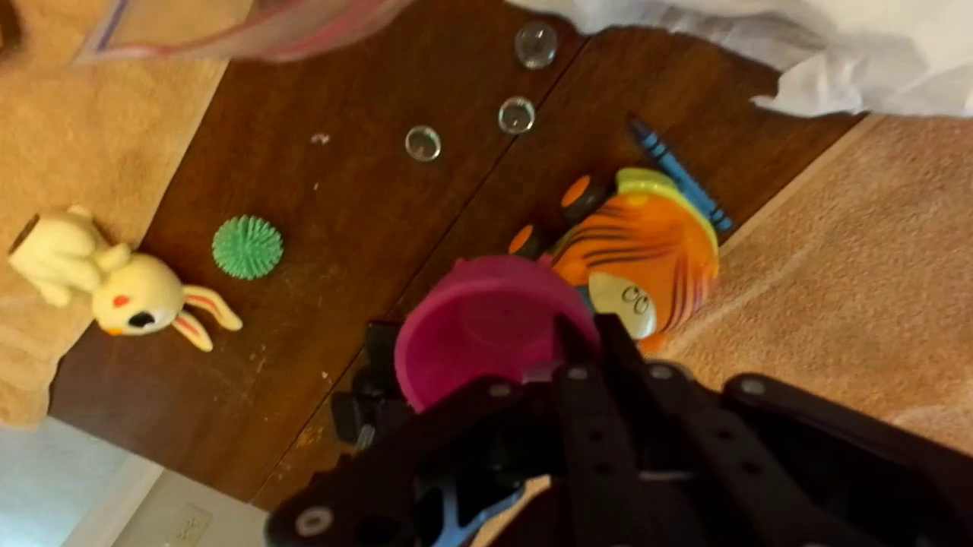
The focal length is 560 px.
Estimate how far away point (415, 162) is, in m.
0.32
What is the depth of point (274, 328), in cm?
41.6
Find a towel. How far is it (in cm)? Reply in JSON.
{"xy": [90, 136], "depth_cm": 32.8}
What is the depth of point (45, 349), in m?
0.45
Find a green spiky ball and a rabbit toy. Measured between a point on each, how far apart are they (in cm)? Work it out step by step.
Green spiky ball: pixel (247, 246), depth ≈ 33.9 cm
Rabbit toy: pixel (125, 285), depth ≈ 35.2 cm
Gap across the image ≈ 8.6 cm
Depth gap = 35.2 - 33.9 = 1.3 cm
Distance = √(gap across the image² + depth gap²) = √(8.6² + 1.3²) = 8.7 cm
